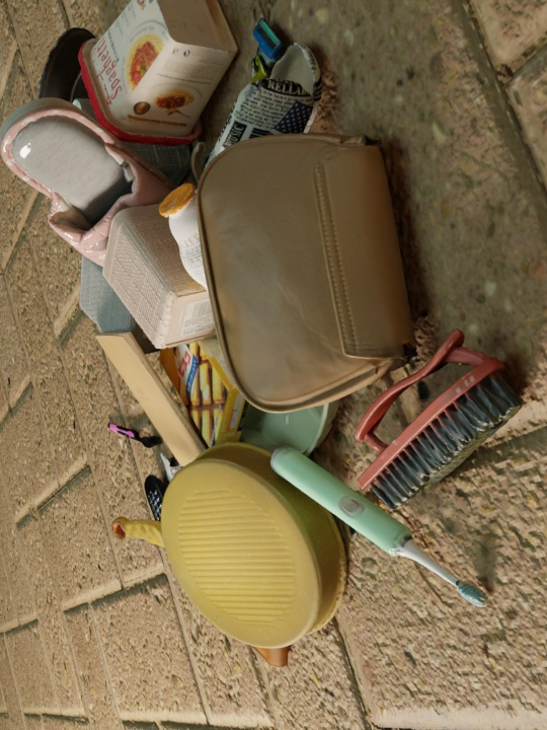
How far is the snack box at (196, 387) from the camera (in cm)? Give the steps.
Edges: (182, 345), (235, 442)
Real span across the view ≈ 10.9 cm
Span in the image = √((235 − 182)² + (442 − 345)²) = 111 px
Focal length ≈ 930 px
Distance from the camera = focal length × real span / span in the image = 930 × 10.9 / 111 = 91.3 cm
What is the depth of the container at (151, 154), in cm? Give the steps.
Edges: (76, 98), (185, 181)
Real span across the view ≈ 14.2 cm
Span in the image = √((185 − 76)² + (181 − 98)²) = 137 px
Distance from the camera = focal length × real span / span in the image = 930 × 14.2 / 137 = 96.4 cm
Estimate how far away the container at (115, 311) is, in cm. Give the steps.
Edges: (83, 257), (148, 352)
Real span across the view ≈ 12.8 cm
Span in the image = √((148 − 83)² + (352 − 257)²) = 115 px
Distance from the camera = focal length × real span / span in the image = 930 × 12.8 / 115 = 103.5 cm
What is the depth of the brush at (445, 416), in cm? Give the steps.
Edges: (357, 484), (500, 361)
Real span across the view ≈ 12.9 cm
Span in the image = √((500 − 357)² + (484 − 361)²) = 189 px
Distance from the camera = focal length × real span / span in the image = 930 × 12.9 / 189 = 63.5 cm
